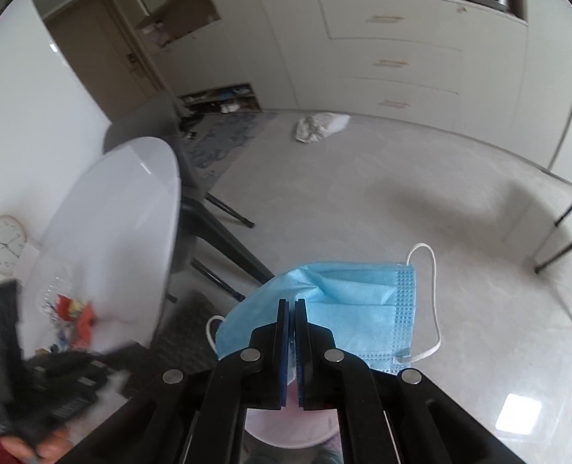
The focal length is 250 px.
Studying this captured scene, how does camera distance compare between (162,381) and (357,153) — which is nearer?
(162,381)

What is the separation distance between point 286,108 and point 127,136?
1377mm

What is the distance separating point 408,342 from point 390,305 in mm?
25

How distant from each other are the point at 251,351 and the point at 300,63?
5.862ft

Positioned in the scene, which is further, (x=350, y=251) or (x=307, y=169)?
(x=307, y=169)

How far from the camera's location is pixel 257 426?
365 mm

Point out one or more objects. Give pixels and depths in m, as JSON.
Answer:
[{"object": "blue face mask", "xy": [339, 302], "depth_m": 0.132}, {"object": "crumpled white bag", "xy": [320, 126], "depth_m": 1.516}, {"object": "white round table", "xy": [111, 230], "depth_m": 0.441}]

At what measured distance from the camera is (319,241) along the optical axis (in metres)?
1.130

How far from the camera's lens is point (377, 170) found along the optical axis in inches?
49.89

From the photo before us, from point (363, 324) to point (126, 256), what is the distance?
415 mm

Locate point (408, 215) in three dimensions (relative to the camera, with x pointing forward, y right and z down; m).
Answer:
(1.060, 0.579, -0.086)

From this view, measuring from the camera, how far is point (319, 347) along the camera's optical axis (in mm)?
85

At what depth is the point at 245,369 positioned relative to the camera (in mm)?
70

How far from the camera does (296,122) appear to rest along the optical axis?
1.747m

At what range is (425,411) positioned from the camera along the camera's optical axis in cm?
4.7

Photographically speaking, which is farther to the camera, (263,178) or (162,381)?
(263,178)

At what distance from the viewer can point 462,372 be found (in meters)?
0.625

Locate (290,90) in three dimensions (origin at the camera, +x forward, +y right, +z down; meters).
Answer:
(1.662, 0.028, -1.086)
